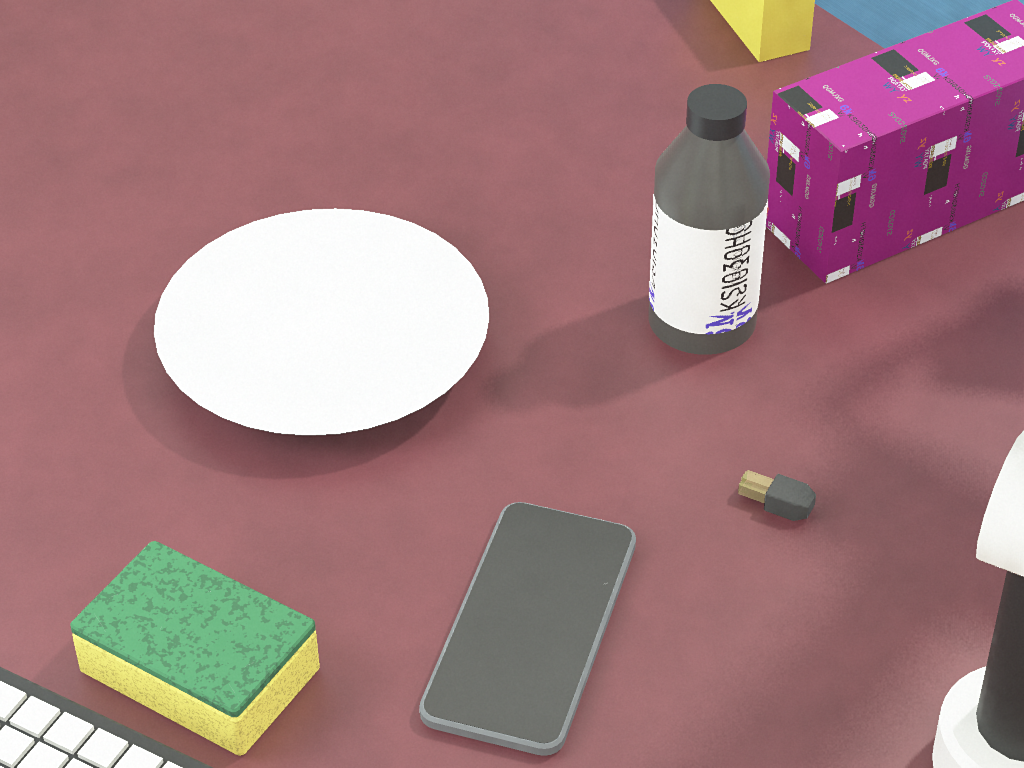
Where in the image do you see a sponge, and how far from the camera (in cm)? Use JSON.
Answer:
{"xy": [196, 646], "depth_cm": 104.2}

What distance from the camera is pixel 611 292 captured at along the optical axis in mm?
1265

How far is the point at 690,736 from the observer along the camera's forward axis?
1047 mm

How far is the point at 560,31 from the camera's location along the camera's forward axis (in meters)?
1.441

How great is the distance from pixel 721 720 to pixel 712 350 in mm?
245

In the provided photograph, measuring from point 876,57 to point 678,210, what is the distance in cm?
17.5

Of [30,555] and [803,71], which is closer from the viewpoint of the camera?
[30,555]

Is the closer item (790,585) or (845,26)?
(790,585)

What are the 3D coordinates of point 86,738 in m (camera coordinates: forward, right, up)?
(1.031, -0.192, -0.160)

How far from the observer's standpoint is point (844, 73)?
1.251 metres

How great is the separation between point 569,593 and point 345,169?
357 mm

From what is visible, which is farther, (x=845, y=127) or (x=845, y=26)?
(x=845, y=26)

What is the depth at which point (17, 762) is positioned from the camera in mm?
1022

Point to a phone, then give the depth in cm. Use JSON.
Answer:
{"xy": [529, 629], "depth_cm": 108.2}

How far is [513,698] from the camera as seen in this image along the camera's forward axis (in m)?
1.053

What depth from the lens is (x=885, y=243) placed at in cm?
127.4

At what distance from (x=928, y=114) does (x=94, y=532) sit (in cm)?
49.0

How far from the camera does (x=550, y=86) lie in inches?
55.14

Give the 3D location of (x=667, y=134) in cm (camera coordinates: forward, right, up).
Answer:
(136.6, 9.3, 14.9)
